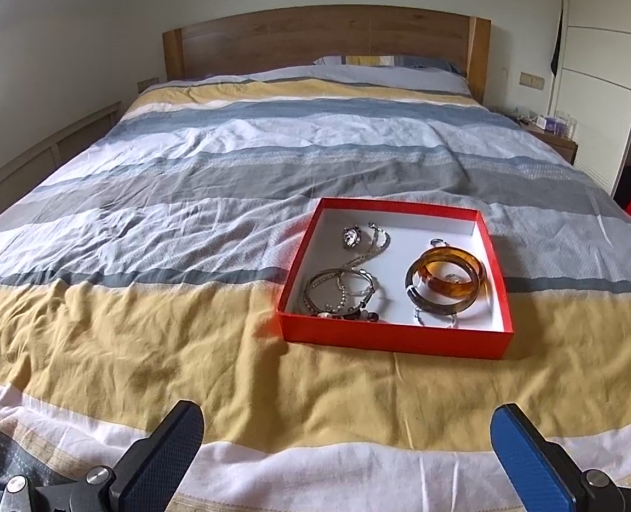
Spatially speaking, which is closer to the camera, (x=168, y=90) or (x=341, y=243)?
(x=341, y=243)

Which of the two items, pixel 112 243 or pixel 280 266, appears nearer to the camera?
pixel 280 266

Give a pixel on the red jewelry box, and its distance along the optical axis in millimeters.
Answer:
(395,341), 270 millimeters

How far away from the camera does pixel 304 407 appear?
0.244 metres

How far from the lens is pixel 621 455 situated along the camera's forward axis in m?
0.153

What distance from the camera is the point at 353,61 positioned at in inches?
62.51

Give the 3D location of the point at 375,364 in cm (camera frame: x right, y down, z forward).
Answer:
(5.0, 9.0, 26.8)

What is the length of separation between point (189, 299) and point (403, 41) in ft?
5.977

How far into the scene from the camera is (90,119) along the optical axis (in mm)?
1664

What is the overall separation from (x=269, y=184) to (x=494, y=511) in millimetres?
542

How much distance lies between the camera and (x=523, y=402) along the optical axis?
0.220 m

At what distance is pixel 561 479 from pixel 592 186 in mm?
774

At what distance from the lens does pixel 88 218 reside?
0.534 metres

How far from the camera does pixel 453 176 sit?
1.756 ft

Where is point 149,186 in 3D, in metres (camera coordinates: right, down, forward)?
(-0.336, -0.150, 0.620)

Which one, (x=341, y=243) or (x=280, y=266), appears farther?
(x=341, y=243)

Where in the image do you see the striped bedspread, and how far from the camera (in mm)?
(242, 372), 264 mm

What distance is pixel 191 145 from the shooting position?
0.835m

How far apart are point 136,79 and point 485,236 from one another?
7.746 feet
